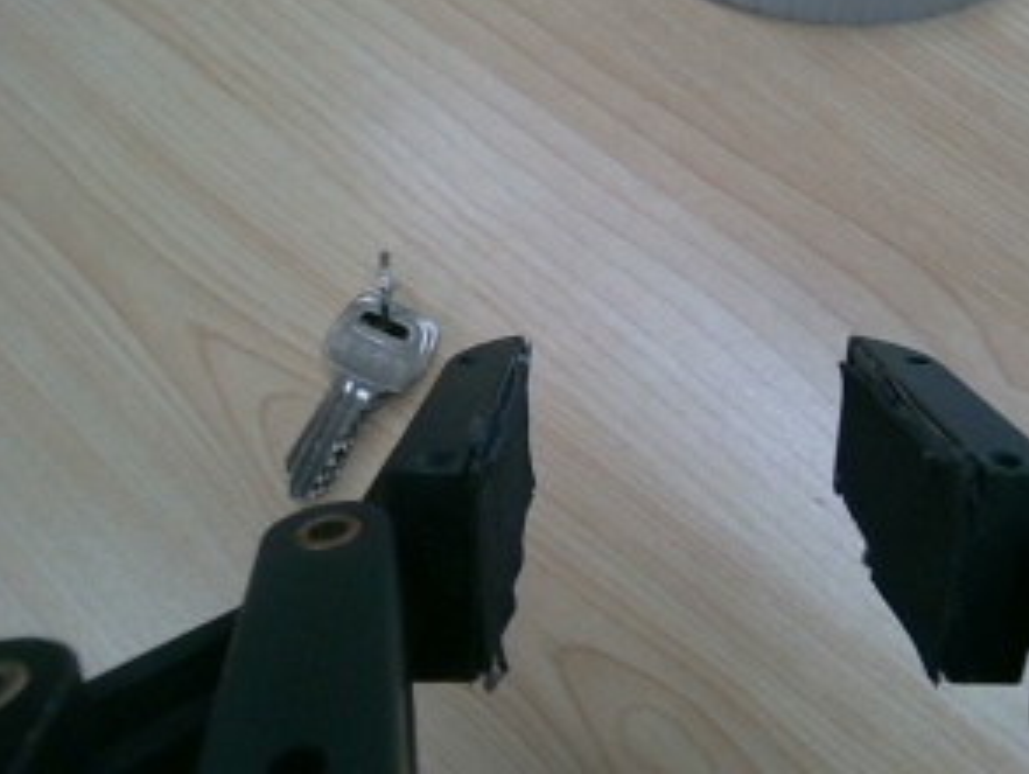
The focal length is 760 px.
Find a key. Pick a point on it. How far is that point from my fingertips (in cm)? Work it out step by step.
Where the fingertips would meet: at (681, 397), depth ≈ 11.2 cm
Key: at (383, 337), depth ≈ 19.1 cm
Forward = object depth - fingertip depth = 19.1 - 11.2 = 7.9 cm
Right of the fingertips ≈ -6.9 cm
Down from the fingertips ≈ -1.0 cm
Distance = sqrt(forward^2 + right^2 + down^2) = sqrt(7.9^2 + (-6.9)^2 + (-1.0)^2) = 10.5 cm
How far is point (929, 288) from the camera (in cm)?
19.7
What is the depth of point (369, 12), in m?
0.235
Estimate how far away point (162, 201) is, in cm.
21.9
